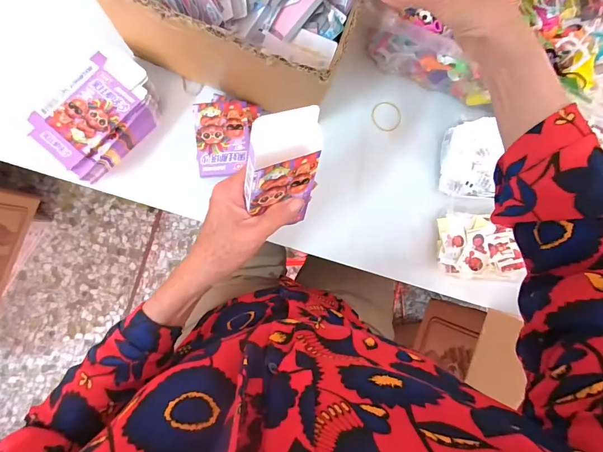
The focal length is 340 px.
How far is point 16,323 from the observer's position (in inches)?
39.46

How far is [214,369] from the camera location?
0.927ft

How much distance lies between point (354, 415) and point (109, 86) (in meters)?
0.43

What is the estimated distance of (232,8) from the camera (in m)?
0.38

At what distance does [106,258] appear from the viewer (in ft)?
3.46

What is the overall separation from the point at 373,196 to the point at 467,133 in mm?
155

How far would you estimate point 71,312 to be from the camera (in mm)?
1030

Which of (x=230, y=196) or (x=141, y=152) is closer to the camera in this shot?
(x=230, y=196)

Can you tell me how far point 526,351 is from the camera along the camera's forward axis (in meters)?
0.30

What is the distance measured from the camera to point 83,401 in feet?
0.97

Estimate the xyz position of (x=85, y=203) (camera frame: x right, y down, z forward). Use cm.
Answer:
(-65.0, -6.8, 103.9)

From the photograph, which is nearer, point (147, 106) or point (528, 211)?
point (528, 211)

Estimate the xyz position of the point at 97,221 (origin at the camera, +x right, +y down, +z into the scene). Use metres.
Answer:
(-0.625, -0.015, 1.055)

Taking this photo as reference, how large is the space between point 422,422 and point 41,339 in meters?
1.17

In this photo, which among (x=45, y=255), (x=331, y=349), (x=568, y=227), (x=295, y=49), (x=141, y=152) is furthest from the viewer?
(x=45, y=255)

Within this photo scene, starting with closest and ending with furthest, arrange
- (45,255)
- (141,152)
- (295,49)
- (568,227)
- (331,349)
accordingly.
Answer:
(568,227) → (331,349) → (295,49) → (141,152) → (45,255)

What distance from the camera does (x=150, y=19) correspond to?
33.2 centimetres

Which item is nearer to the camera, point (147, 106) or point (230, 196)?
point (230, 196)

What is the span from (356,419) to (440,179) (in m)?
0.37

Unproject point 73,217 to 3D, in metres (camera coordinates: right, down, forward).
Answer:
(-0.686, -0.024, 1.037)

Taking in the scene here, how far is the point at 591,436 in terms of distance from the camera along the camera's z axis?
199mm

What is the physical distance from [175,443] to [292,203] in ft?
0.66

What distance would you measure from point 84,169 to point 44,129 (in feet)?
0.20
